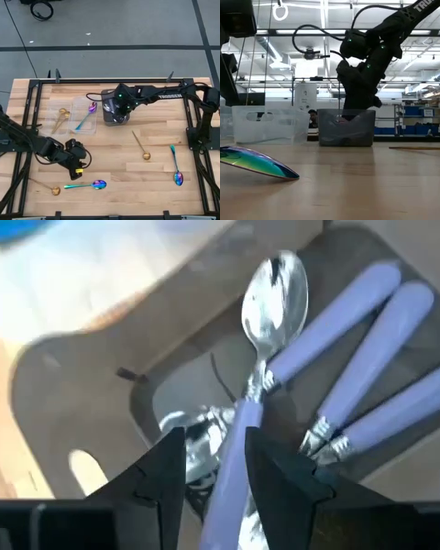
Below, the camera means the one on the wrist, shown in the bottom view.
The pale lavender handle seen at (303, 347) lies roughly 8 cm from the fingertips.
